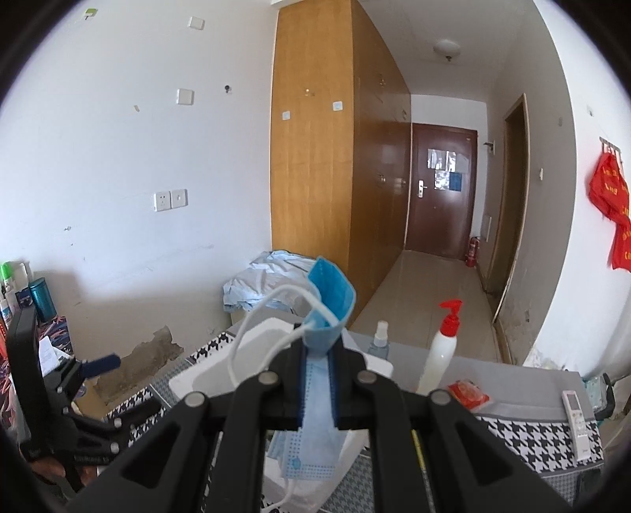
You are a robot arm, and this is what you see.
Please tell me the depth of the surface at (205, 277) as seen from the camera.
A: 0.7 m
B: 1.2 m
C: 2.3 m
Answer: B: 1.2 m
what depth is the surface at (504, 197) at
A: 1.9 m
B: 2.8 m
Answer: A: 1.9 m
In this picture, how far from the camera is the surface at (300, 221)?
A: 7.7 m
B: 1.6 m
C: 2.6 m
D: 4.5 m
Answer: B: 1.6 m
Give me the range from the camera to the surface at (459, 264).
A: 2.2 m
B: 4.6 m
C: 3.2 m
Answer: C: 3.2 m
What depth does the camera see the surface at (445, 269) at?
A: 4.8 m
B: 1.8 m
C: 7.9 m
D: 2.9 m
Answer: D: 2.9 m
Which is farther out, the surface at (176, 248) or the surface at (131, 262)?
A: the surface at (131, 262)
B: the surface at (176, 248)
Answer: B: the surface at (176, 248)
